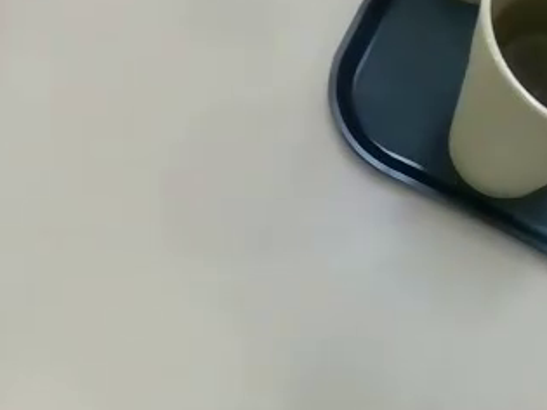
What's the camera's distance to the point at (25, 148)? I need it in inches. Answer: Around 15.6 inches.
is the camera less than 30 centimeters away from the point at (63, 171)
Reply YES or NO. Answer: NO
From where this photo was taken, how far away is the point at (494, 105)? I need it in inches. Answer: Roughly 9.0 inches from the viewpoint.
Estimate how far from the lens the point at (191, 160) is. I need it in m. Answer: It's 0.380 meters away.
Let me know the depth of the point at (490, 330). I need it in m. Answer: About 0.342 meters.
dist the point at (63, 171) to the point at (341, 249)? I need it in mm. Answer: I'd say 183 millimeters.
